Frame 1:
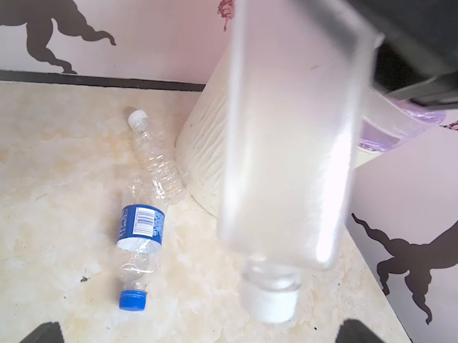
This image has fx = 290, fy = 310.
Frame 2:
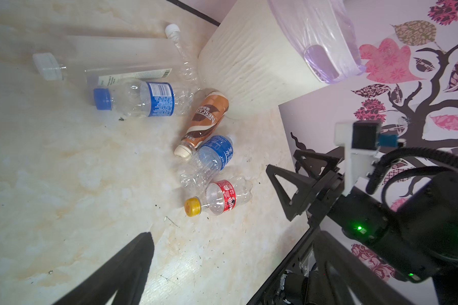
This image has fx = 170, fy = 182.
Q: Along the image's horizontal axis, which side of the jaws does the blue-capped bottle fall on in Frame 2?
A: Left.
